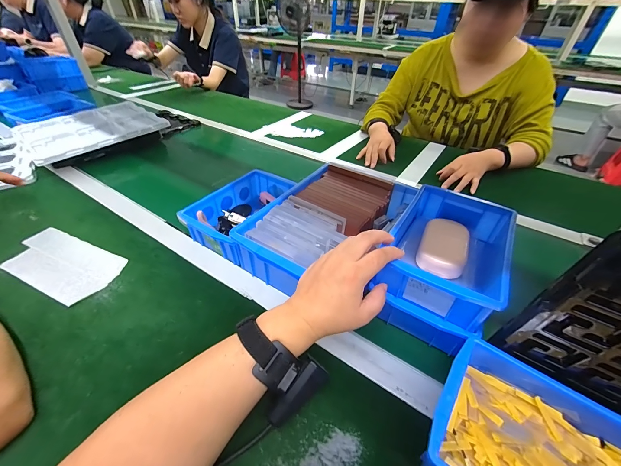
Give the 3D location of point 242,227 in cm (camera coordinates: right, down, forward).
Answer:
(-10.2, -0.9, 40.1)

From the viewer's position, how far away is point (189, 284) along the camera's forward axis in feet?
1.370

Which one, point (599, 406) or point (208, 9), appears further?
point (208, 9)

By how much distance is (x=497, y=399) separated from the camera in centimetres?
26.9

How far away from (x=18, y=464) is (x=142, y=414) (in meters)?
0.164

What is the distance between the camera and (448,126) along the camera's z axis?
85.2 centimetres

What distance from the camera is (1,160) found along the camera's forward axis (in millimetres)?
711

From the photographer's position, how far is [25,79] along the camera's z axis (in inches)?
44.52

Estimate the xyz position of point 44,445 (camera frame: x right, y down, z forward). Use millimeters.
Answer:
(-260, 208, 263)

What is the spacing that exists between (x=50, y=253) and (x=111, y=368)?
0.286 metres

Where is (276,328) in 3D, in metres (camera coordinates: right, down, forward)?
(-0.032, 0.092, 0.259)

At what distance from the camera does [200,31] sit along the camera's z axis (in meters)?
1.347

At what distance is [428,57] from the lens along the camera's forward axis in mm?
840

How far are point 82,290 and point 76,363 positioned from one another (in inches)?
4.86

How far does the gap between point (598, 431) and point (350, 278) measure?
26.8cm

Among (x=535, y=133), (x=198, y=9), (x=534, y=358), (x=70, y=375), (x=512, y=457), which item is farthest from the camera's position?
(x=198, y=9)

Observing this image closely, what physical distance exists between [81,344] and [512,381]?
0.505 meters

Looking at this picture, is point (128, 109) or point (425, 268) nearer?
point (425, 268)

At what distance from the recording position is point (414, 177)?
67.8 cm

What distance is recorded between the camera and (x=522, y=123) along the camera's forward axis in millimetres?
742

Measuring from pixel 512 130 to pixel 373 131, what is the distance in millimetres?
394

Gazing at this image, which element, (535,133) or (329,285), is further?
(535,133)

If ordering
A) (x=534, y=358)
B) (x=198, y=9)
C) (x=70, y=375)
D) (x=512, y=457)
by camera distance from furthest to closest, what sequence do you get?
(x=198, y=9)
(x=70, y=375)
(x=534, y=358)
(x=512, y=457)
